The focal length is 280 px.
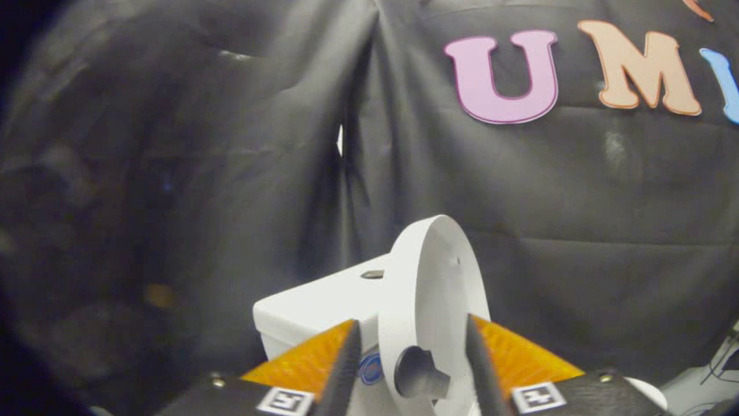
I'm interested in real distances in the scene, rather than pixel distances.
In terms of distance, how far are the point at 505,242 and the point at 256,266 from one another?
58.3cm

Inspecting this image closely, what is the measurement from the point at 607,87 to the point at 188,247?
101.6cm

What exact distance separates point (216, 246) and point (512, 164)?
69.6cm

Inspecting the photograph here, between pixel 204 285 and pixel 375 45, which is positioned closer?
pixel 204 285

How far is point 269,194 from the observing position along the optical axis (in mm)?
515

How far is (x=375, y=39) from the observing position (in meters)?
0.752

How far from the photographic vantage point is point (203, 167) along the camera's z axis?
17.48 inches

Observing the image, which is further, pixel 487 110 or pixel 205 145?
pixel 487 110

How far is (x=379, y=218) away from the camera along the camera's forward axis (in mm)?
689

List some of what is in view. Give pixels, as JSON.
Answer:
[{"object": "cistern", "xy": [316, 305]}, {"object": "white toilet lid", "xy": [421, 298]}]

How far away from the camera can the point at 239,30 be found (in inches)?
18.50

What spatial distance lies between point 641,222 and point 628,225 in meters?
0.042

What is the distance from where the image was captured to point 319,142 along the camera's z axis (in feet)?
1.947

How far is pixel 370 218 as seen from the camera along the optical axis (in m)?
0.680

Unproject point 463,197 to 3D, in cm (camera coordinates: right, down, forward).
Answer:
(24.8, -3.4, 72.7)

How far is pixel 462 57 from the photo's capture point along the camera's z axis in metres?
0.698

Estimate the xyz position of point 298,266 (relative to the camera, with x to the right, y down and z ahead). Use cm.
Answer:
(-14.2, 13.1, 54.5)
